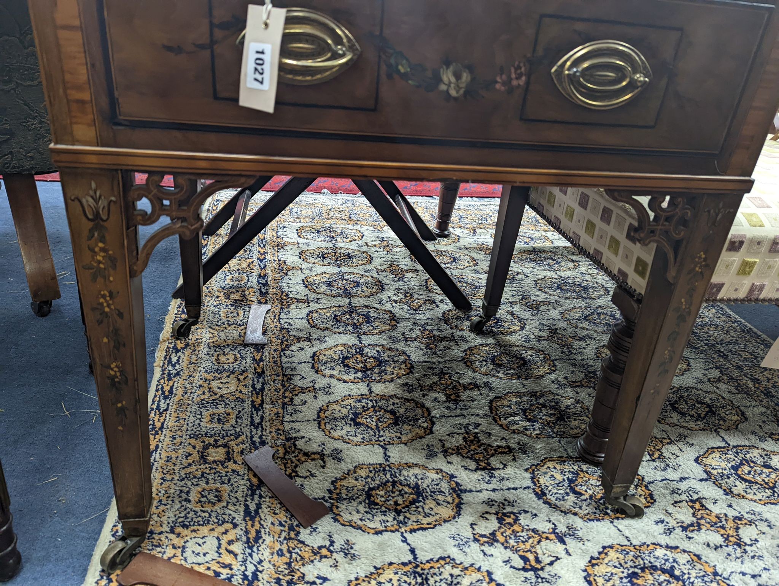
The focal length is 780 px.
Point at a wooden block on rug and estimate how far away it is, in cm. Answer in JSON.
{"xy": [285, 488], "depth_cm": 92.8}
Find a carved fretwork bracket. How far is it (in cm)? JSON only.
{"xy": [173, 207], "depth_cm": 69.2}
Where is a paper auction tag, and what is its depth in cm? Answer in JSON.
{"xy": [261, 58], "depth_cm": 63.2}
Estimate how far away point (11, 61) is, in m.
1.014
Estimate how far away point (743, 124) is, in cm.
72.7
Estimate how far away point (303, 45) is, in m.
0.639
